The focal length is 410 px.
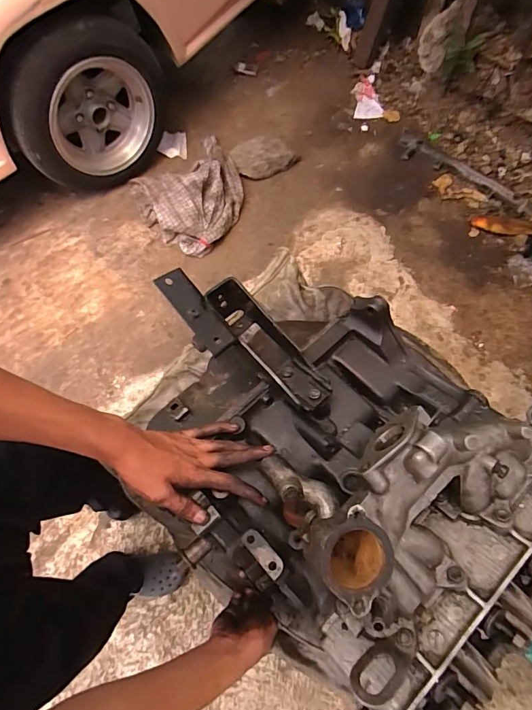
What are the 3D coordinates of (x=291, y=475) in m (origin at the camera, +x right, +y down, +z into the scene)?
(0.027, 0.129, 0.436)

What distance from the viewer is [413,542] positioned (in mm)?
364

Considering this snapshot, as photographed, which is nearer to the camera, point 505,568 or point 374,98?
point 505,568

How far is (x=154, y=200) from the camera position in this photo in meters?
1.444

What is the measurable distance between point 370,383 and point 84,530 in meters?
0.979

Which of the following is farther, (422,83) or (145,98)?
(422,83)

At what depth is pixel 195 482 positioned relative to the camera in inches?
17.38

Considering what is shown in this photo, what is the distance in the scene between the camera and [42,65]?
47.06 inches

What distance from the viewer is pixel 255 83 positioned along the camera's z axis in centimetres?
179.5

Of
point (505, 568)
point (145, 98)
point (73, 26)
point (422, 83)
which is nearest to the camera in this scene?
point (505, 568)

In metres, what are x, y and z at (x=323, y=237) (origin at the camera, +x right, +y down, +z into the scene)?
(0.207, -0.415, 1.471)

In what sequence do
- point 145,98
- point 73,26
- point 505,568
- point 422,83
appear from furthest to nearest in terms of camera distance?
point 422,83
point 145,98
point 73,26
point 505,568

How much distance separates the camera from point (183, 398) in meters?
0.575

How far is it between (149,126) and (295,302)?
40.95 inches

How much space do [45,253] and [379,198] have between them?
3.904 ft

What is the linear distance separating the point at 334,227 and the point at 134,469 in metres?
1.266

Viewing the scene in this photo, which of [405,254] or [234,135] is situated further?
[234,135]

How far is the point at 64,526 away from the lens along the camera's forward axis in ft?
3.739

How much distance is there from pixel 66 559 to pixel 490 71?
6.795 feet

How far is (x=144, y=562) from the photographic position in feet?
3.493

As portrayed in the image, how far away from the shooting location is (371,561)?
0.353m

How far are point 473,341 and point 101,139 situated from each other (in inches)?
55.54

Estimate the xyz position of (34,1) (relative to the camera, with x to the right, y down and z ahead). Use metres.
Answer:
(-0.577, -0.880, 1.073)
